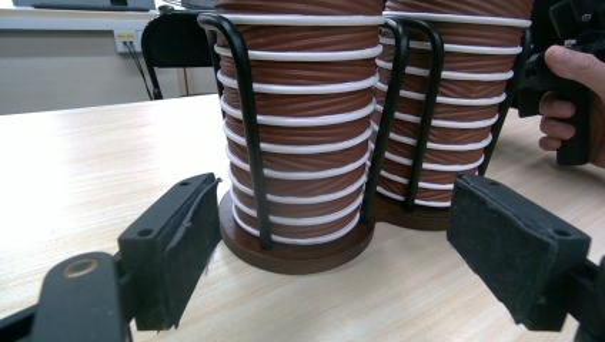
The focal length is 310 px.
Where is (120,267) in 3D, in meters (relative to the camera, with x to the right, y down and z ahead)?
(-0.039, 0.021, 0.066)

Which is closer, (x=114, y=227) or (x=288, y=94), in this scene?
(x=288, y=94)

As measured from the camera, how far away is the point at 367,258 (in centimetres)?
18.6

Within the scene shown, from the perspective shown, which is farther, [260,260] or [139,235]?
[260,260]

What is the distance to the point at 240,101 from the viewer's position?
134mm

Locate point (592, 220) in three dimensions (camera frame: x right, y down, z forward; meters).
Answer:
(0.219, 0.037, 0.230)

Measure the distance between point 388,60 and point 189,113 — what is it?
0.306 meters

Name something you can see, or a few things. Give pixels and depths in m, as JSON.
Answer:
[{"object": "holder", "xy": [300, 260], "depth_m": 0.168}]

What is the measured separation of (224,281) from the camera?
16.6 cm

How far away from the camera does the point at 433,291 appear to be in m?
0.165

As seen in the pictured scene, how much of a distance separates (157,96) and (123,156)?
0.879 metres

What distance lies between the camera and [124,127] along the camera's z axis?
1.193 ft

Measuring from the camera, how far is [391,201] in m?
0.219

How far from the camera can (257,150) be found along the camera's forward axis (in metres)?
0.145

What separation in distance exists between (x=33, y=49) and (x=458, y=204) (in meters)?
1.555

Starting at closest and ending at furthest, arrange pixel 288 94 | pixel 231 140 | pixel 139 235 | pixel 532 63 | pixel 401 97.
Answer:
pixel 139 235 < pixel 288 94 < pixel 231 140 < pixel 401 97 < pixel 532 63

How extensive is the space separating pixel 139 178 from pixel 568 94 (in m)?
0.377

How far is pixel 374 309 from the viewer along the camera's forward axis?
0.504 feet
